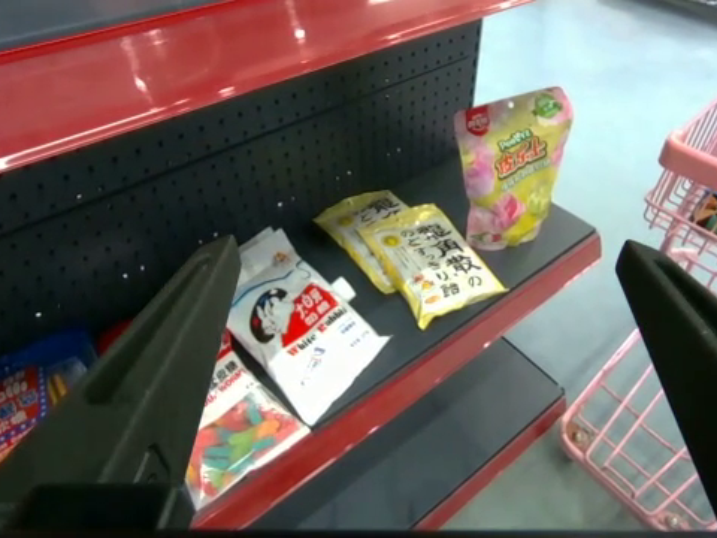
[request] What's the difference between how far point (607,211) is and how far point (57,229) is from the camera?
[reply] 1067 mm
[request] What distance separates point (562,404) from the camera?
[reply] 931 mm
[request] Which lies at a shorter distance from the camera: point (78,199) or point (480,369)?
[reply] point (78,199)
[request] How do point (652,384) and point (559,44) compare, which is closer to the camera?
[reply] point (652,384)
[request] I'm wondering how far point (480,369) is from point (78,199).
[reply] 751 mm
